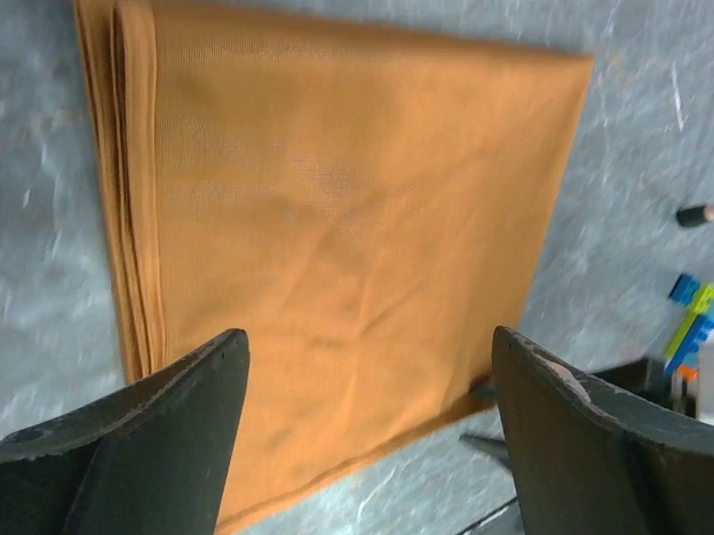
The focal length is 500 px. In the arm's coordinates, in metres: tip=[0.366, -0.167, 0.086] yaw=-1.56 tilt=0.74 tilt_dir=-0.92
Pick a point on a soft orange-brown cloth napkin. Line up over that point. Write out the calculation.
Soft orange-brown cloth napkin: at (334, 154)
Spot straight below the gripper: (259, 254)
Offset right in the picture ≈ 0.037 m
Offset up in the picture ≈ 0.037 m
Picture right, in the arm's axes = (cos(yaw), sin(yaw)) = (cos(-1.56), sin(-1.56)) = (0.011, -1.000)
Picture up, in the arm's axes = (-sin(yaw), cos(yaw)) = (1.000, 0.011)
Move = offset right × picture right + offset up × picture up = 0.037 × (0.011, -1.000) + 0.037 × (1.000, 0.011) = (0.037, -0.037) m
Goal = tip + move = (0.366, -0.167) + (0.037, -0.037) = (0.403, -0.204) m
Distance to move = √(0.037² + (-0.037)²) = 0.052 m
Lined up to begin with (within 0.02 m)? 0.052 ≥ 0.02, so no
